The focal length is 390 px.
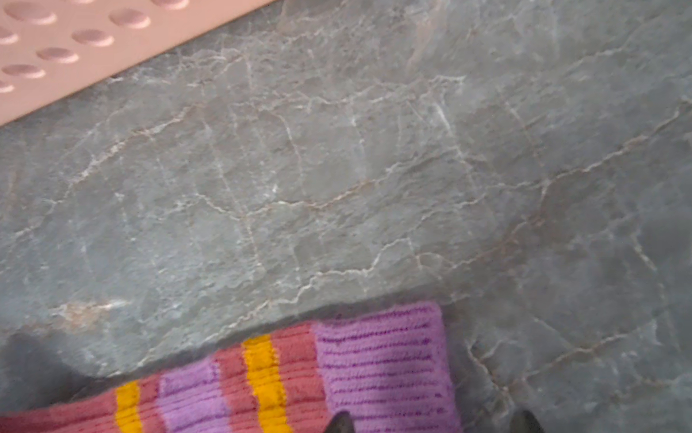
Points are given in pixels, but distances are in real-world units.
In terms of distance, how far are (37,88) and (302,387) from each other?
0.137 m

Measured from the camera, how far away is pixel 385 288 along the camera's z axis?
11.9 cm

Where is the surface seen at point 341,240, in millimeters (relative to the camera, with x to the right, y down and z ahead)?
(0, 7, 126)

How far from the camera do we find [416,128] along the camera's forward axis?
116mm

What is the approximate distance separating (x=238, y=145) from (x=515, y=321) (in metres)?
0.106

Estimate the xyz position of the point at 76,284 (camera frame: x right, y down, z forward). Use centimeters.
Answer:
(-10.0, 2.4, 17.4)

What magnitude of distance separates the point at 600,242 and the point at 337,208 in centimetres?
7.9

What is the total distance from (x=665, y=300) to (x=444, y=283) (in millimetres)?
58

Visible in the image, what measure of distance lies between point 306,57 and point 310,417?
0.349ft

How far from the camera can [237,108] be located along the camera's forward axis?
0.476 feet

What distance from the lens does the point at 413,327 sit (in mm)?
112

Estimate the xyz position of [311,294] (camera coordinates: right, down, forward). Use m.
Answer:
(-0.010, 0.023, 0.130)

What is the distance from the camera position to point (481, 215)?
10.7 centimetres

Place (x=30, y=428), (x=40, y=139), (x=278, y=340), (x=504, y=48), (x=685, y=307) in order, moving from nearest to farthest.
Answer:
(x=685, y=307) → (x=504, y=48) → (x=278, y=340) → (x=30, y=428) → (x=40, y=139)

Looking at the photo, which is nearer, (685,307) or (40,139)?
(685,307)

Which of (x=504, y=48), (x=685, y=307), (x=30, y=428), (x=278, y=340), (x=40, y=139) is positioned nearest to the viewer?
(x=685, y=307)

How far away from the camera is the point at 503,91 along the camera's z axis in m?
0.105

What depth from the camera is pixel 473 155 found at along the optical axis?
0.356ft

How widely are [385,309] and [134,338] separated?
0.097 metres

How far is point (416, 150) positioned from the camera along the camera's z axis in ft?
0.381

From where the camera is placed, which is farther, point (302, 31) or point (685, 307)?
point (302, 31)

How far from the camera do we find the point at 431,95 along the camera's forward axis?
0.377 feet
